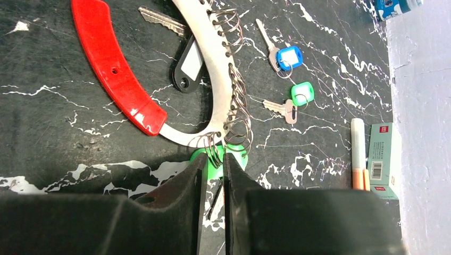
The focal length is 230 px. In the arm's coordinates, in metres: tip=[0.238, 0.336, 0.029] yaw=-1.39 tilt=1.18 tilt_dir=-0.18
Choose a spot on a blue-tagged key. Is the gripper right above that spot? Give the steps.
Blue-tagged key: pixel (289, 56)
Spot straight below the gripper: (200, 158)
Error right in the image ≈ 0.104 m
Error up in the image ≈ 0.107 m
Image right, in the arm's axes = (cos(yaw), sin(yaw)) = (cos(-1.39), sin(-1.39)) = (0.180, -0.984)
Image up, in the arm's axes = (-sin(yaw), cos(yaw)) = (0.984, 0.180)
Move = error right · image right + error up · image up = 0.104 · (0.180, -0.984) + 0.107 · (0.984, 0.180) = (0.124, -0.083) m
New position = tip + move = (0.238, 0.336) + (0.124, -0.083) = (0.362, 0.253) m
Distance to move = √(0.124² + (-0.083)²) = 0.149 m
Lined up (within 0.02 m)? 0.149 ≥ 0.02, so no
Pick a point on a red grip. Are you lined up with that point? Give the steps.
Red grip: pixel (143, 111)
Spot straight below the gripper: (200, 158)
Error right in the image ≈ -0.044 m
Error up in the image ≈ 0.024 m
Image right, in the arm's axes = (cos(yaw), sin(yaw)) = (cos(-1.39), sin(-1.39)) = (0.180, -0.984)
Image up, in the arm's axes = (-sin(yaw), cos(yaw)) = (0.984, 0.180)
Move = error right · image right + error up · image up = -0.044 · (0.180, -0.984) + 0.024 · (0.984, 0.180) = (0.016, 0.048) m
New position = tip + move = (0.238, 0.336) + (0.016, 0.048) = (0.254, 0.384) m
Distance to move = √(0.016² + 0.048²) = 0.051 m
Lined up (within 0.02 m)? 0.051 ≥ 0.02, so no
